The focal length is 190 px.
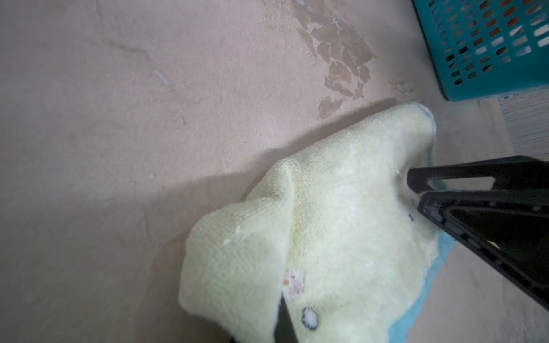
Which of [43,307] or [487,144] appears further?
[487,144]

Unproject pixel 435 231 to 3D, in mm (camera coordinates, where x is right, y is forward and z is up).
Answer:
(141, 157, -50)

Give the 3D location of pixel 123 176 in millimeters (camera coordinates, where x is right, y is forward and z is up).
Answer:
(-61, 84, -4)

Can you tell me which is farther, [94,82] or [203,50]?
[203,50]

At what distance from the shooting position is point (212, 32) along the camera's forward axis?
11.8 cm

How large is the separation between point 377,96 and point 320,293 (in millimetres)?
177

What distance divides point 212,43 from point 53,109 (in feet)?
0.271

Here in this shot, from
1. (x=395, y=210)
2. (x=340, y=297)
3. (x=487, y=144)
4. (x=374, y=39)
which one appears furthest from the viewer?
(x=487, y=144)

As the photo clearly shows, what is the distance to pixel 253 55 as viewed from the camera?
129mm

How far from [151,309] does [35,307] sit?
0.119ft

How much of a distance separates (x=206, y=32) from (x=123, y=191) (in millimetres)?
95

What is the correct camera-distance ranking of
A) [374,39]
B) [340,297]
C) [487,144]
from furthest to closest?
[487,144]
[374,39]
[340,297]

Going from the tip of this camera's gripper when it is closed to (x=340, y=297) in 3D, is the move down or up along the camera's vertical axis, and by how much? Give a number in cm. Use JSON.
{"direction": "down", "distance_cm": 2.0}

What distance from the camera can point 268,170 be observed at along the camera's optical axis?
0.389ft

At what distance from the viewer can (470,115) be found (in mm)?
311

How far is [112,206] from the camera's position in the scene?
0.265ft

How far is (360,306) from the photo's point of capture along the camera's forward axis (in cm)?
11.4

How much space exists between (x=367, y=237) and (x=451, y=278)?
5.90 inches

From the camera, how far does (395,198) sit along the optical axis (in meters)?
0.149

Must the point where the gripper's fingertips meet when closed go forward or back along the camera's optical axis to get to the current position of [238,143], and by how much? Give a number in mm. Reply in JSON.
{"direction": "forward", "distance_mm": 18}

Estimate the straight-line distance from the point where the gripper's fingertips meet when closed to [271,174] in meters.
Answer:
0.047

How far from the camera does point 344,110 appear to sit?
163mm

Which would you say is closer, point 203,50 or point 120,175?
point 120,175

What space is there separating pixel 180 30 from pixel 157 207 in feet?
0.300

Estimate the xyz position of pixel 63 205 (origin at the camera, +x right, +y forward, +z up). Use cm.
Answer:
(-7.7, 7.4, -1.4)

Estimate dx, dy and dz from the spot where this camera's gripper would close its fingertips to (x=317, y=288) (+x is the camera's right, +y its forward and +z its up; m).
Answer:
(0.030, 0.010, -0.012)

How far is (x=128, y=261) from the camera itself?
0.080 meters
